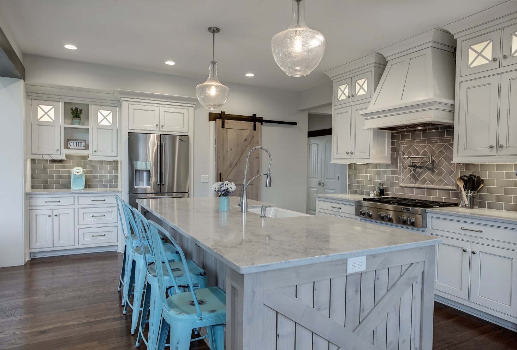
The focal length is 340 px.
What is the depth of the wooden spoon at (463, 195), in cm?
349.7
